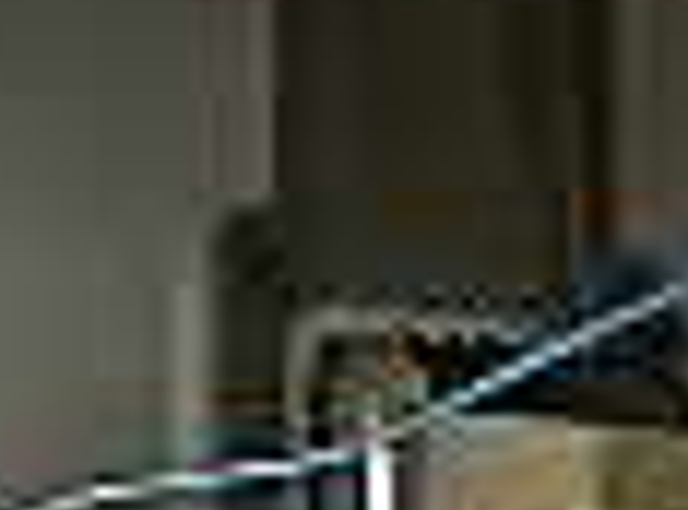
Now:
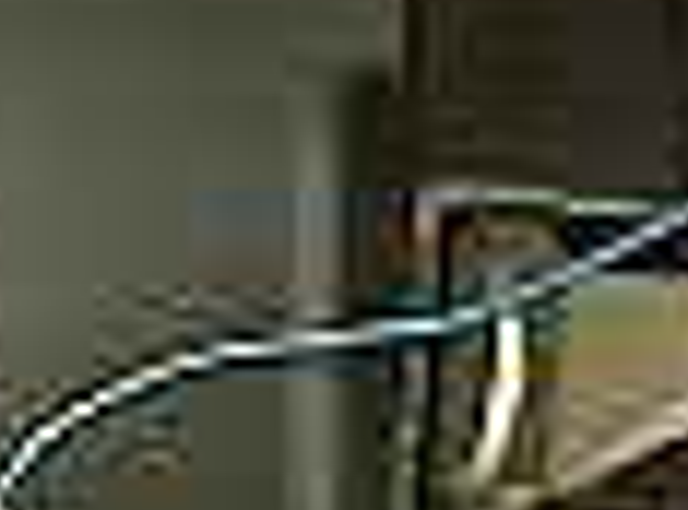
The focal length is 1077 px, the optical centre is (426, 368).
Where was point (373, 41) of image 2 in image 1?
[250, 183]
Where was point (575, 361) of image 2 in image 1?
[437, 500]
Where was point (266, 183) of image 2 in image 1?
[143, 323]
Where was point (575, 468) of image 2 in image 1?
out of view
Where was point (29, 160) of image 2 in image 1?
out of view
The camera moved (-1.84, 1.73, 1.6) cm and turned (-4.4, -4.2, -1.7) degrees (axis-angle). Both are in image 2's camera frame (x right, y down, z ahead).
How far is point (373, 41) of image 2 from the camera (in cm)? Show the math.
In image 1: (250, 183)
Lens distortion: small
Corrected for the turn = (250, 183) rotated by (4.4, 4.2, 1.7) degrees = (335, 95)
Shift in y = 95 - 41 = 54 px
Pixels from centre = 95 - 368 = -273 px
Depth = (focal length * move down - pixels from centre * move ahead) / shift = (1077 * 1.73 - (-273) * 1.6) / 54 = (1863.21 - (-436.8)) / 54 = 2300.01 / 54 = 42.6 cm
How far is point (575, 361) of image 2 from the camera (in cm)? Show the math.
In image 1: (437, 500)
Lens distortion: small
Corrected for the turn = (437, 500) rotated by (4.4, 4.2, 1.7) degrees = (513, 418)
Shift in x = 513 - 575 = -62 px
Pixels from centre = 513 - 426 = 87 px
Depth = (focal length * move right - pixels from centre * move ahead) / shift = (1077 * (-1.84) - 87 * 1.6) / (-62) = (-1981.68 - 139.2) / (-62) = -2120.88 / (-62) = 34.2 cm
